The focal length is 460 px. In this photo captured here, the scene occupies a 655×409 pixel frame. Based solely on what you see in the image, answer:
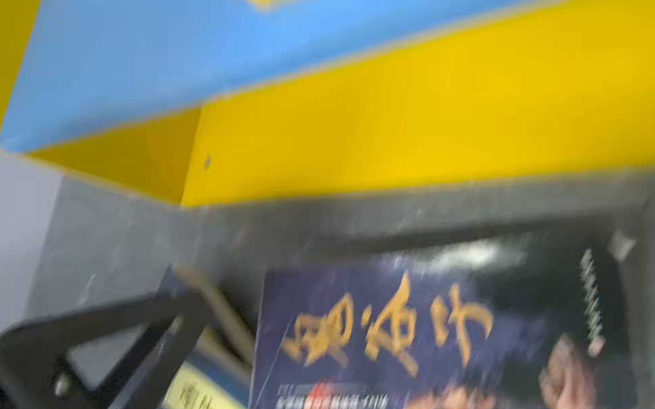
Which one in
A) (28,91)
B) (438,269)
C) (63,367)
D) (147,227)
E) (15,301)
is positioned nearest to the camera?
(63,367)

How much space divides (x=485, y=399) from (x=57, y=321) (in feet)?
0.613

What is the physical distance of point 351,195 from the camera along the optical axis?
0.337 meters

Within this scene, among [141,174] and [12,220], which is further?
[12,220]

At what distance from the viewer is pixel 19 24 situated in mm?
390

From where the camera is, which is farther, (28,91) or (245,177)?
(245,177)

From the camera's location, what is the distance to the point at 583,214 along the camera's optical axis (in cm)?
21.5

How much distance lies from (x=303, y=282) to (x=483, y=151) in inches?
5.18

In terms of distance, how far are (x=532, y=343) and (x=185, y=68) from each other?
0.196 metres

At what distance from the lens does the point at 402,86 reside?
314mm

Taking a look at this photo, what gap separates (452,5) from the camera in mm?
125

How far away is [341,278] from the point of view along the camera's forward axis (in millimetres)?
277

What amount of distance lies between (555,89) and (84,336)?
0.248m

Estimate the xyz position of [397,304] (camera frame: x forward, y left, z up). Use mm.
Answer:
(250, -41, -52)

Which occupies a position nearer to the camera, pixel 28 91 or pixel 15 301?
pixel 28 91

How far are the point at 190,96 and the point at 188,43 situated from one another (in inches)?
1.07

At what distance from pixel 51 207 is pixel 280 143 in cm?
47.7

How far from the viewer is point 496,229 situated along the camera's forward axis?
24.8cm

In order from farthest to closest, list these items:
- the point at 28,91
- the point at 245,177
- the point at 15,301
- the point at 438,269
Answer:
the point at 15,301, the point at 245,177, the point at 28,91, the point at 438,269

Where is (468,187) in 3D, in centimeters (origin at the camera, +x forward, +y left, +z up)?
(26.8, -8.7, 1.0)

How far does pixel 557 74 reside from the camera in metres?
0.234

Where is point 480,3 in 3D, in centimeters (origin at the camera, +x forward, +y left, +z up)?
(11.9, -4.2, 5.1)

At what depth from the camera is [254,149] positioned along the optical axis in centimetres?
41.3
